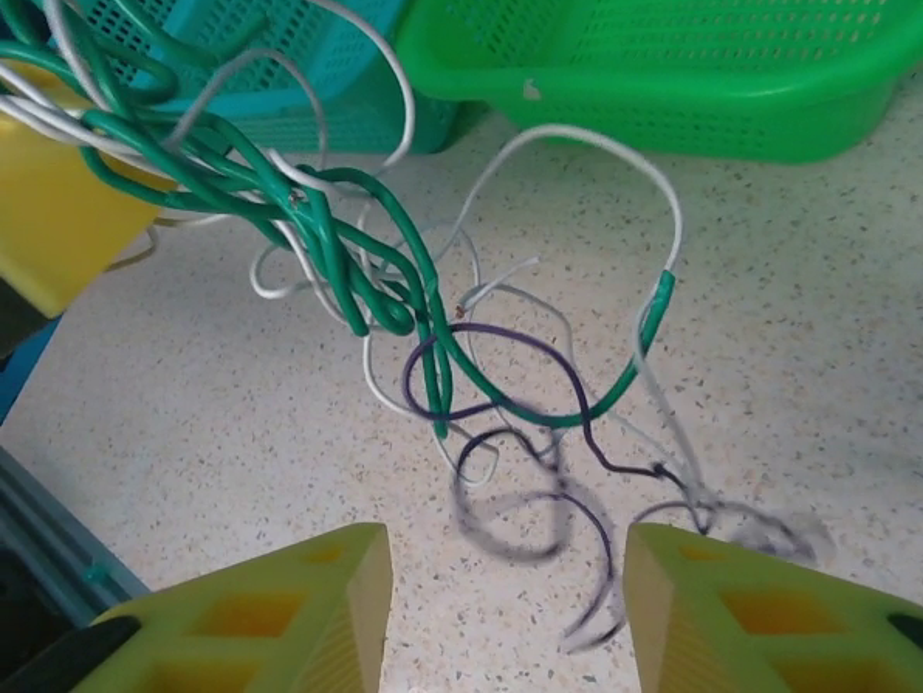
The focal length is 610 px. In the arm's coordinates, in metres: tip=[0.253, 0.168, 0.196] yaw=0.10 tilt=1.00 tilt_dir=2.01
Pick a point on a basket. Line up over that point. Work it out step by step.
Basket: at (734, 53)
Where the gripper would land: (723, 595)
Offset right in the picture ≈ 0.053 m
Offset up in the picture ≈ 0.268 m
Picture right, in the arm's axes = (cos(yaw), sin(yaw)) = (cos(0.10), sin(0.10)) = (0.995, 0.100)
Picture up, in the arm's axes = (-sin(yaw), cos(yaw)) = (-0.100, 0.995)
Move = offset right · picture right + offset up · picture up = 0.053 · (0.995, 0.100) + 0.268 · (-0.100, 0.995) = (0.026, 0.272) m
Goal = tip + move = (0.253, 0.168) + (0.026, 0.272) = (0.279, 0.440) m
Distance to move = √(0.026² + 0.272²) = 0.273 m
Lined up before moving (within 0.02 m)? 0.273 ≥ 0.02, so no
